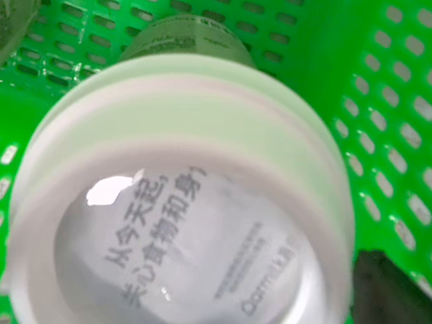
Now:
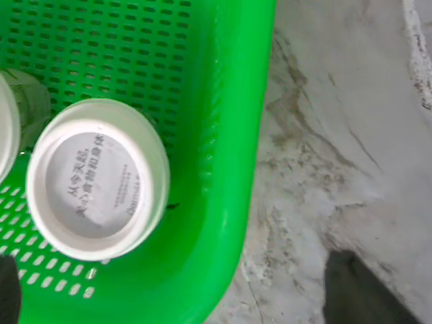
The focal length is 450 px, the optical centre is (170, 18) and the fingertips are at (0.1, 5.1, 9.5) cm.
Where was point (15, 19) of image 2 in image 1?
out of view
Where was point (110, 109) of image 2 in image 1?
[226, 89]
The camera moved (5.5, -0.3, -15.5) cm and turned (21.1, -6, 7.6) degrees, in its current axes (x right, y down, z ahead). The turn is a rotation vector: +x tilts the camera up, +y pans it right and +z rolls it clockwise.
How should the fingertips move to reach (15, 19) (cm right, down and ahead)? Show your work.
Same point in image 1: out of view, so can't triangulate
Depth: about 31.2 cm
Right of the camera = (x - centre x) * depth / focal length = (15 - 170) * 31.2 / 450 = -10.7 cm
Down from the camera = (y - centre y) * depth / focal length = (19 - 18) * 31.2 / 450 = 0.1 cm
Offset = (right, down, depth) - fingertips = (-10.7, 0.1, 31.2) - (0.1, 5.1, 9.5) = (-10.8, -5.0, 21.7) cm
Between the fingers? no
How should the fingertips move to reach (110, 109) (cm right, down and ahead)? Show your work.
Same point in image 1: (226, 89)
Lens distortion: small
With the camera's turn undone = (226, 89) rotated by (-21.1, 6, -7.6) degrees = (309, 268)
Disparity in x = 309 - 110 = 199 px
Pixels from centre = 309 - 170 = 139 px
Depth = (focal length * move right - pixels from centre * move ahead) / disparity = (450 * 5.5 - 139 * (-15.5)) / 199 = (2475 - (-2154.5)) / 199 = 4629.5 / 199 = 23.3 cm
Right of the camera: about -3.1 cm
Down from the camera: about 4.4 cm
Offset = (right, down, depth) - fingertips = (-3.1, 4.4, 23.3) - (0.1, 5.1, 9.5) = (-3.2, -0.7, 13.8) cm
Between the fingers? no
